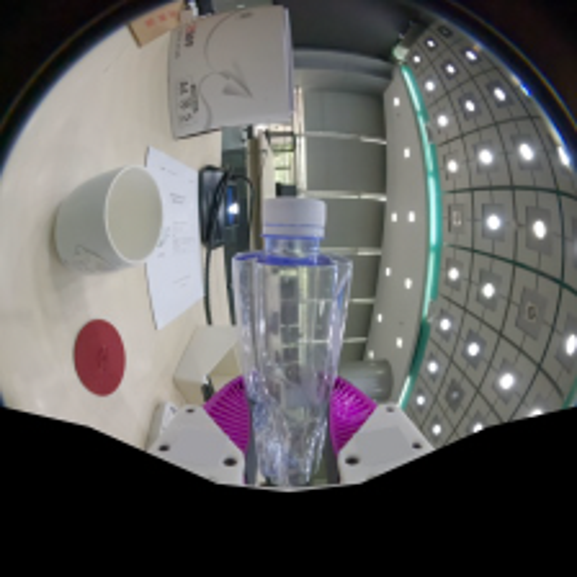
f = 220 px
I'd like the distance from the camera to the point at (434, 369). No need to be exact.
I'd say 273 cm.
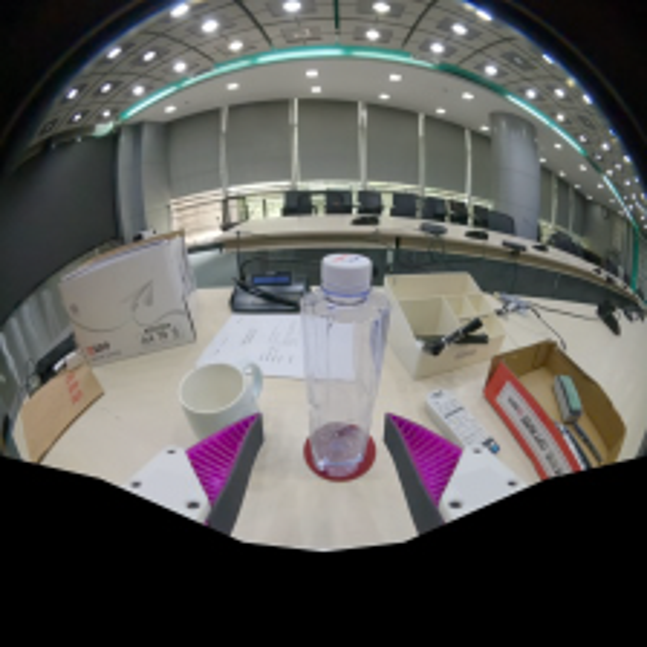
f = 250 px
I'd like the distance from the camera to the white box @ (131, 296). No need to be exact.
I'd say 38 cm.
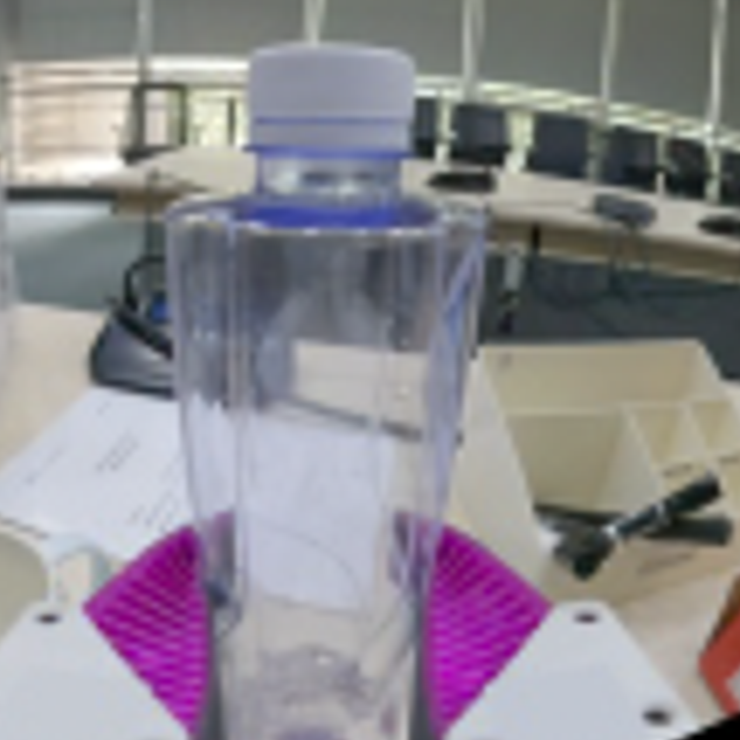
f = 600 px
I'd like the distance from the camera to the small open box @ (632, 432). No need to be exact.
I'd say 41 cm.
